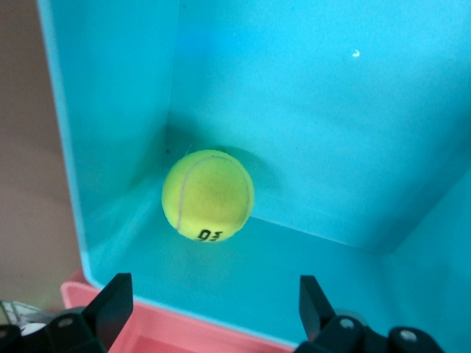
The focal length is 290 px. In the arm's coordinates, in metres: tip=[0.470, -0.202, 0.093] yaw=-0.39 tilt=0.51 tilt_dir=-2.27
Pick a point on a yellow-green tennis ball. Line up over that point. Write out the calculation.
Yellow-green tennis ball: pixel (209, 195)
Where the gripper would land: (231, 227)
Gap right in the picture ≈ -0.014 m
Gap up in the picture ≈ 0.026 m
Picture right, in the arm's axes = (cos(yaw), sin(yaw)) = (cos(-0.39), sin(-0.39)) = (0.925, -0.380)
Picture up, in the arm's axes = (-sin(yaw), cos(yaw)) = (0.380, 0.925)
Move = gap right × picture right + gap up × picture up = -0.014 × (0.925, -0.380) + 0.026 × (0.380, 0.925) = (-0.003, 0.029) m
Target = tip + move = (0.470, -0.202) + (-0.003, 0.029) = (0.467, -0.173) m
Length of the move = √((-0.003)² + 0.029²) = 0.029 m
Lined up before the move (within 0.02 m)? 0.029 ≥ 0.02, so no
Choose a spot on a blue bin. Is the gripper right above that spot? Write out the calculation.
Blue bin: pixel (294, 95)
Where the gripper would land: (231, 227)
Gap right in the picture ≈ 0.036 m
Gap up in the picture ≈ 0.080 m
Picture right, in the arm's axes = (cos(yaw), sin(yaw)) = (cos(-0.39), sin(-0.39)) = (0.925, -0.380)
Picture up, in the arm's axes = (-sin(yaw), cos(yaw)) = (0.380, 0.925)
Move = gap right × picture right + gap up × picture up = 0.036 × (0.925, -0.380) + 0.080 × (0.380, 0.925) = (0.064, 0.060) m
Target = tip + move = (0.470, -0.202) + (0.064, 0.060) = (0.534, -0.142) m
Length of the move = √(0.064² + 0.060²) = 0.088 m
Lined up (within 0.02 m)? 0.088 ≥ 0.02, so no
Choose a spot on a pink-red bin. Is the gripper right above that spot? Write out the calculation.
Pink-red bin: pixel (184, 334)
Where the gripper would land: (231, 227)
Gap right in the picture ≈ -0.086 m
Gap up in the picture ≈ -0.291 m
Picture right, in the arm's axes = (cos(yaw), sin(yaw)) = (cos(-0.39), sin(-0.39)) = (0.925, -0.380)
Picture up, in the arm's axes = (-sin(yaw), cos(yaw)) = (0.380, 0.925)
Move = gap right × picture right + gap up × picture up = -0.086 × (0.925, -0.380) + (-0.291) × (0.380, 0.925) = (-0.190, -0.236) m
Target = tip + move = (0.470, -0.202) + (-0.190, -0.236) = (0.280, -0.438) m
Length of the move = √((-0.190)² + (-0.236)²) = 0.303 m
Lined up (within 0.02 m)? 0.303 ≥ 0.02, so no
